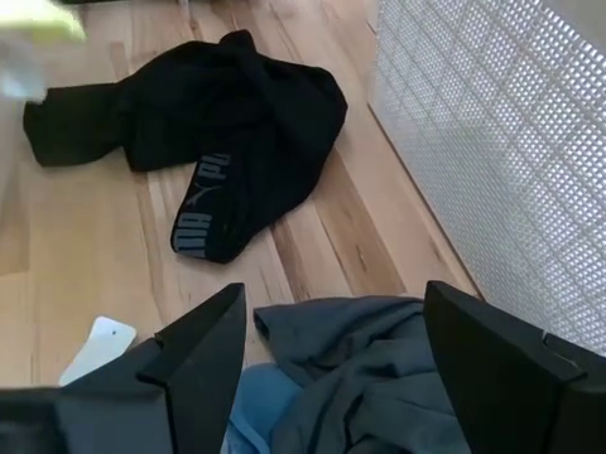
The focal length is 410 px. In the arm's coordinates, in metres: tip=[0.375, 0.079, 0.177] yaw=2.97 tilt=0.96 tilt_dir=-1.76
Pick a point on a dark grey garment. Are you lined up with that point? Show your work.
Dark grey garment: pixel (347, 342)
Spot straight below the gripper: (317, 401)
Error right in the picture ≈ 0.020 m
Error up in the picture ≈ 0.037 m
Picture right, in the arm's axes = (cos(yaw), sin(yaw)) = (cos(2.97), sin(2.97)) = (-0.985, 0.171)
Picture up, in the arm's axes = (-sin(yaw), cos(yaw)) = (-0.171, -0.985)
Move = error right · picture right + error up · picture up = 0.020 · (-0.985, 0.171) + 0.037 · (-0.171, -0.985) = (-0.026, -0.033) m
Goal = tip + move = (0.375, 0.079) + (-0.026, -0.033) = (0.349, 0.046) m
Length of the move = √((-0.026)² + (-0.033)²) = 0.042 m
Lined up (within 0.02 m)? 0.042 ≥ 0.02, so no
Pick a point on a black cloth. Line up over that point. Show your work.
Black cloth: pixel (237, 111)
Spot straight below the gripper: (317, 401)
Error right in the picture ≈ -0.065 m
Error up in the picture ≈ 0.242 m
Picture right, in the arm's axes = (cos(yaw), sin(yaw)) = (cos(2.97), sin(2.97)) = (-0.985, 0.171)
Picture up, in the arm's axes = (-sin(yaw), cos(yaw)) = (-0.171, -0.985)
Move = error right · picture right + error up · picture up = -0.065 · (-0.985, 0.171) + 0.242 · (-0.171, -0.985) = (0.023, -0.249) m
Goal = tip + move = (0.375, 0.079) + (0.023, -0.249) = (0.398, -0.170) m
Length of the move = √(0.023² + (-0.249)²) = 0.250 m
Lined up before moving (within 0.02 m)? 0.250 ≥ 0.02, so no
